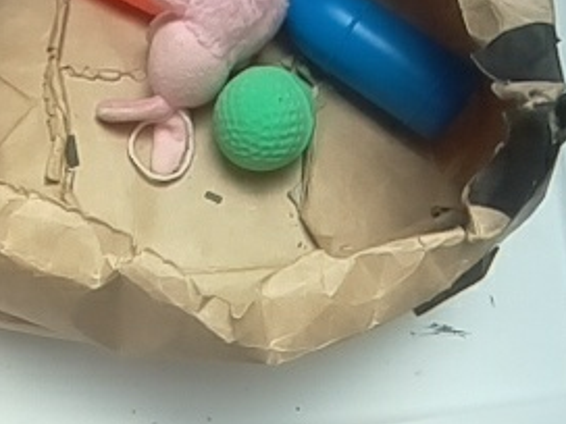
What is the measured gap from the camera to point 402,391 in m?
0.30

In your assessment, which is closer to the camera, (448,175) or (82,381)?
(82,381)

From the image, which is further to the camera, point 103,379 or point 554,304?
point 554,304

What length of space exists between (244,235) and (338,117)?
0.07 meters

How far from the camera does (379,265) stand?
0.670 ft

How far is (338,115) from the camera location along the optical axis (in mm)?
332

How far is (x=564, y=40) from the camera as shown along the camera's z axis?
1.200 feet

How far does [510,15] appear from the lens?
9.31 inches

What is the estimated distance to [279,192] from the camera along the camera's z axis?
0.32 metres

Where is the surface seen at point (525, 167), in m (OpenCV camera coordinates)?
(0.066, -0.012, 0.211)

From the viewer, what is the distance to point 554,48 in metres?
0.23

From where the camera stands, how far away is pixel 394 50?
0.32 metres

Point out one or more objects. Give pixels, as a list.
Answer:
- paper nest [90,273]

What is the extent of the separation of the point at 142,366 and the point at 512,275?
0.547ft

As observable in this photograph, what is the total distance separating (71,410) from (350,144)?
0.17m

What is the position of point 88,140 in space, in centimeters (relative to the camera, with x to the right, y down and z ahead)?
(-8.4, -3.4, 30.3)

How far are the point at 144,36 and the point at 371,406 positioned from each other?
19.2 centimetres
